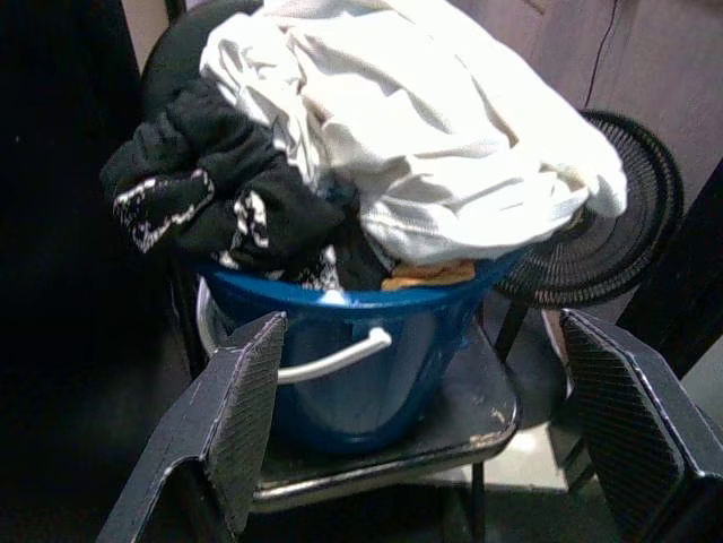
Question: Is the point at [455, 432] farther from the camera than the point at [510, 240]?
Answer: yes

Question: ok so the point at [639, 261] and the point at [327, 23], which one is further away from the camera in this shot
Answer: point at [639, 261]

Question: Distance of the point at [249, 55] from camera < 10 cm?
Answer: no

Question: Calculate the distance from the point at [327, 23] to the point at [510, 240]. Answer in cm.
Answer: 19.5

Question: What depth would a depth sensor at the camera report for the point at [208, 203] in cm?
Answer: 28.5

